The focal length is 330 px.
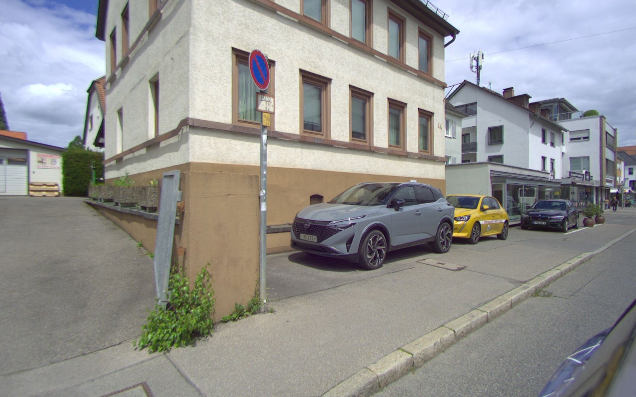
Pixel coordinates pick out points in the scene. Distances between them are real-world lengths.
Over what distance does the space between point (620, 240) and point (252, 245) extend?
42.3 ft

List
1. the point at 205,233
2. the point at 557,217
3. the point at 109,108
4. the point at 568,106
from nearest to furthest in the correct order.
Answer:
the point at 205,233 < the point at 109,108 < the point at 557,217 < the point at 568,106

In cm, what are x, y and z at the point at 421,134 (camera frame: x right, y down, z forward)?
(413, -221, 1255)

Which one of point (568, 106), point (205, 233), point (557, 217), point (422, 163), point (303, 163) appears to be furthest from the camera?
point (568, 106)

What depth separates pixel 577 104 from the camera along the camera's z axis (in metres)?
45.7

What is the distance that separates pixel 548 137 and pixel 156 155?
37692mm

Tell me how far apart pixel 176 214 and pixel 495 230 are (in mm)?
9838

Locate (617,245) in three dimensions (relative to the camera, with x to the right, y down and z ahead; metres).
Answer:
(9.55, 1.55, 10.33)

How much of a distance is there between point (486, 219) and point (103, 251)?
31.4 ft

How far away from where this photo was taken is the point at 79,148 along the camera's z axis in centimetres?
1957

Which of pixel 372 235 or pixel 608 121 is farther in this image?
pixel 608 121

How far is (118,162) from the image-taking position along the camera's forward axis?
37.1 feet

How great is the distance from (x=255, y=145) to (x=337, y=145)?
8.49 ft

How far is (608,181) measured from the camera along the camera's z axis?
37905 millimetres

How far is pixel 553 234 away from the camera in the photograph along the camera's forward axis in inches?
514

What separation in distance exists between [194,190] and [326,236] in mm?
3020

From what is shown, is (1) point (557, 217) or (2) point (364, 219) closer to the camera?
(2) point (364, 219)

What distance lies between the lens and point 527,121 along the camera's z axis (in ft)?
96.3

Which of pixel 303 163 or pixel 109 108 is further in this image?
pixel 109 108

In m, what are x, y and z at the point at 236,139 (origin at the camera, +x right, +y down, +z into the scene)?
(-1.65, -1.13, 7.02)

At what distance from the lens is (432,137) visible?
1249 centimetres

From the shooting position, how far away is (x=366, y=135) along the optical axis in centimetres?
1002

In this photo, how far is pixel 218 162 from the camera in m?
6.67
